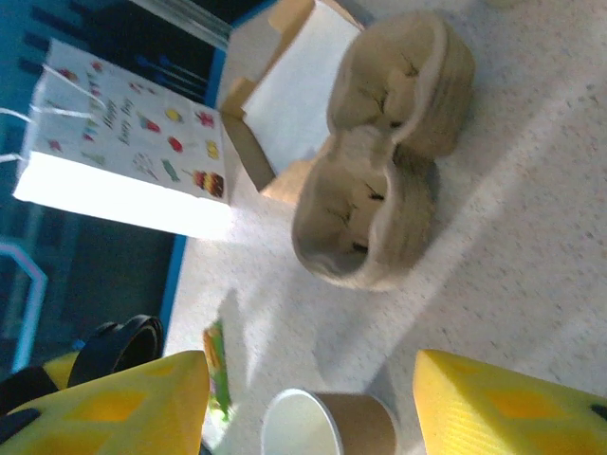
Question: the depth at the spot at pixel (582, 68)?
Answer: 263 millimeters

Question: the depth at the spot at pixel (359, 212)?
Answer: 334 millimeters

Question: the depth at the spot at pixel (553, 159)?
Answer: 266 millimeters

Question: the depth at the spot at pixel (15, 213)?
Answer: 591 millimeters

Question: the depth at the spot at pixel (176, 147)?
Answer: 587 millimeters

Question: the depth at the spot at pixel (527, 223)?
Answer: 271 millimeters

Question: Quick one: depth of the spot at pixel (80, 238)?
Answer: 652 millimeters

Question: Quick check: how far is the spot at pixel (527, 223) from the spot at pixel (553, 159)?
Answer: 49 millimeters

